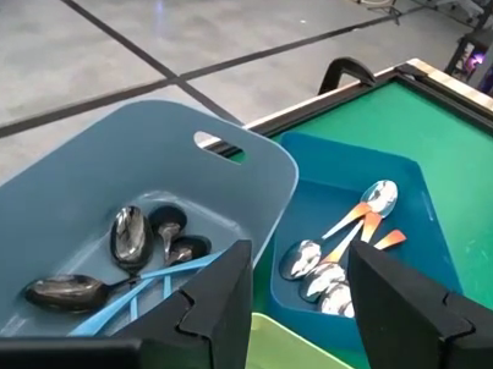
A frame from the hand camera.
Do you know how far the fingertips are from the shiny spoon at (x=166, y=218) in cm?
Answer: 33 cm
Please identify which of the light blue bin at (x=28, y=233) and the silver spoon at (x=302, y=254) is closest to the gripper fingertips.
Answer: the light blue bin
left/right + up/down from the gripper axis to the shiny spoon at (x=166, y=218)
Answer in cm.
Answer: left 11 cm, down 11 cm
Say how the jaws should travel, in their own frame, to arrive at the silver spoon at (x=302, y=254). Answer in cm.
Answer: right 3 cm, down 16 cm, forward 29 cm
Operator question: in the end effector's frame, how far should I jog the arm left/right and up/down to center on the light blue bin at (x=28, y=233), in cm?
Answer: left 20 cm, down 8 cm
